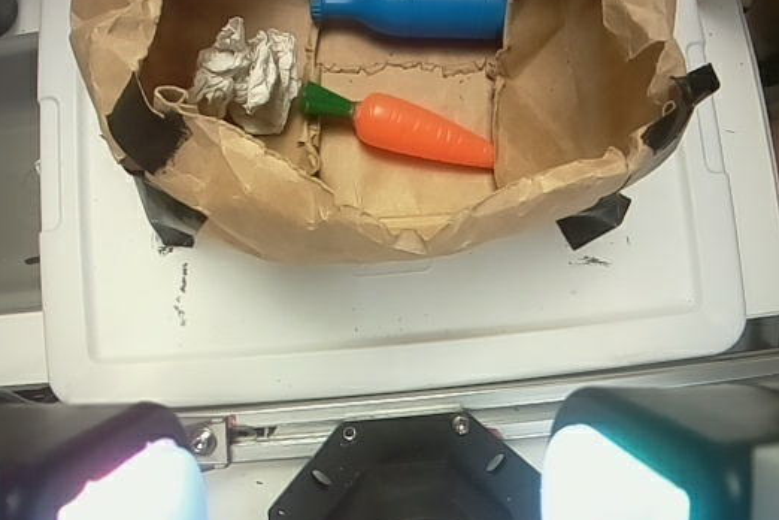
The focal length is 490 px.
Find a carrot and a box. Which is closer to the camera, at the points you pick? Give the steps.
Carrot: pixel (421, 130), depth ≈ 26.5 cm
Box: pixel (272, 217), depth ≈ 16.6 cm
Depths: 16.6 < 26.5
Answer: box
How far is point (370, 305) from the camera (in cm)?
28.0
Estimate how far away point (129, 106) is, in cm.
16.4
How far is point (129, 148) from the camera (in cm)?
17.2
